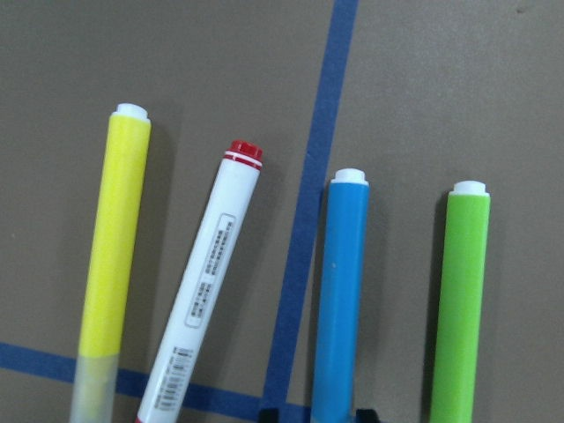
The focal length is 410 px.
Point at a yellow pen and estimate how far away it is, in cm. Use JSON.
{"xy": [129, 125], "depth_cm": 15.7}
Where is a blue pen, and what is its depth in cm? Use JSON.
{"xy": [347, 203], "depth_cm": 15.4}
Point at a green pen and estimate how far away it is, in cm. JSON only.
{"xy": [469, 200], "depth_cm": 15.7}
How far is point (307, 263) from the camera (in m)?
0.168
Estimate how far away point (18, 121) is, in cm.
17.1
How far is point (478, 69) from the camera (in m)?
0.172
